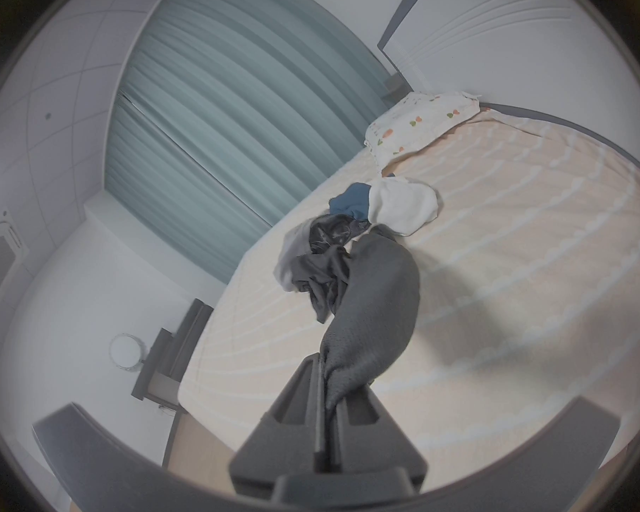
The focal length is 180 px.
1. Depth reading at the spot at 239,294?
1) 0.68 metres
2) 1.03 metres
2
2. Give me the direct distance from the spot at 239,294 to the spot at 290,174.
1) 0.61 metres
2) 1.12 metres
3) 0.33 metres
2
3. How far back from the lens is the spot at 265,325?
1) 0.28 metres
2) 0.07 metres
3) 0.14 metres
4) 0.56 metres
4
4. From the camera's point of view, is the spot at 198,305 or the spot at 229,158 farther away?
1) the spot at 198,305
2) the spot at 229,158
1
5. How far away does the spot at 459,210 sit from the point where this was shot?
1) 0.62 metres
2) 0.29 metres
2
6. Estimate depth: the spot at 290,174.
1) 1.55 metres
2) 2.53 metres
1
7. From this vantage point, how far off is the spot at 248,258?
1) 9.64 metres
2) 1.53 metres
3) 5.21 metres
4) 2.82 metres
2
